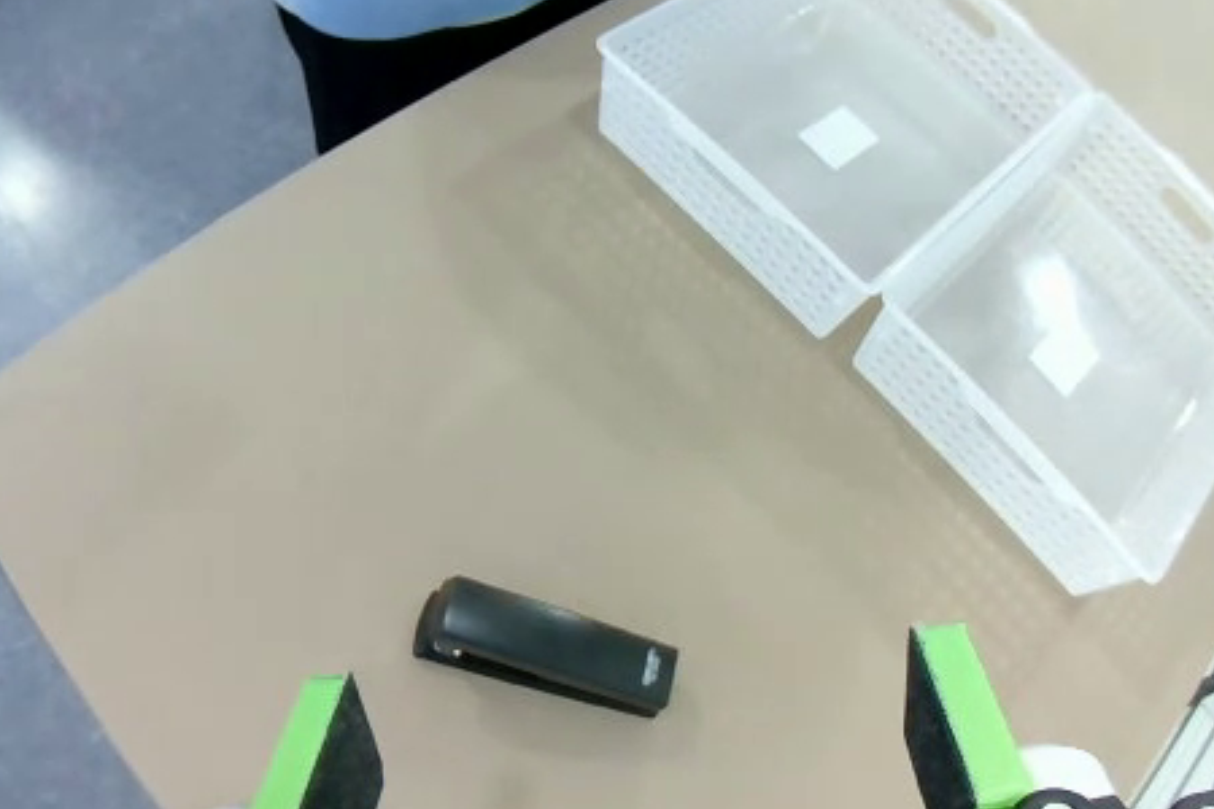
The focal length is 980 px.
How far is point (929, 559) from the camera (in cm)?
50.9
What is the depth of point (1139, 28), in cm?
75.9
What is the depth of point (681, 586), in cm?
48.4
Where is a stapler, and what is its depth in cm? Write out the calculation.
Position in the image: (548, 651)
Edges: (423, 613), (673, 681)
Apparent size = √((673 − 423)² + (681 − 613)²) = 259 px
Physical size ≈ 11.6 cm
Depth = focal length × physical size ÷ apparent size = 980 × 11.6 ÷ 259 = 43.9 cm
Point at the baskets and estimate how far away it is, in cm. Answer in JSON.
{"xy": [737, 222], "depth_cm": 54.4}
